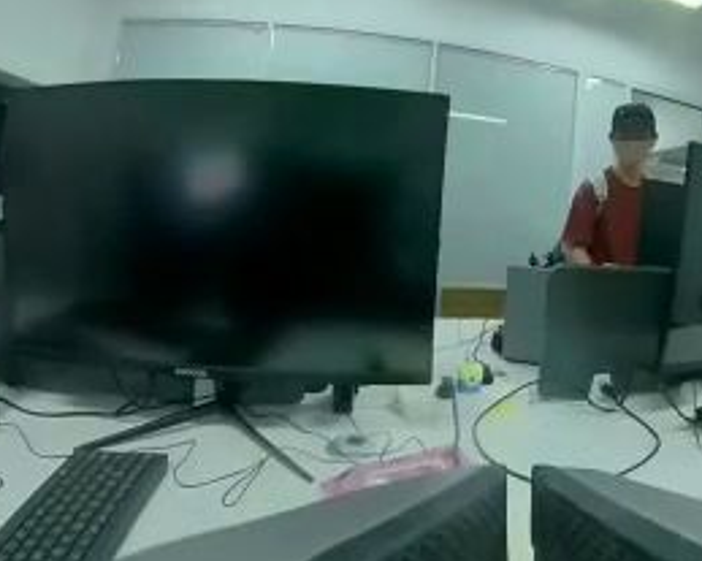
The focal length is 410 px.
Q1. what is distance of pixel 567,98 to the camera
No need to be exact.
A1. Maybe 121in.

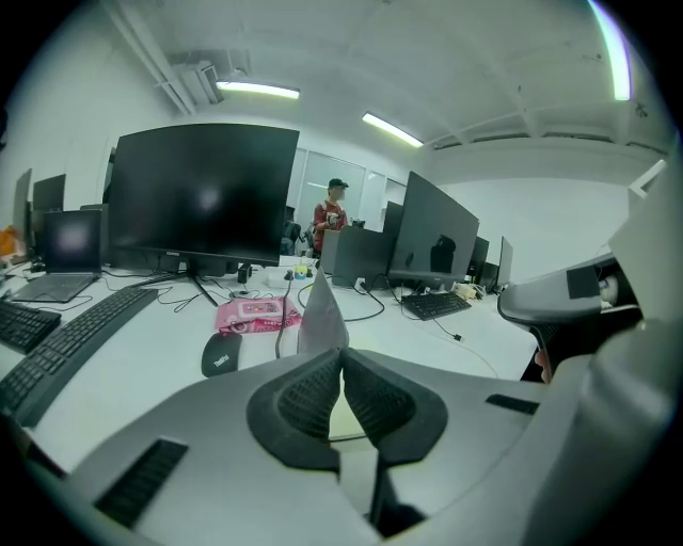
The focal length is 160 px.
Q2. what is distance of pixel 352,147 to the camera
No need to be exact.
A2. Maybe 120in.

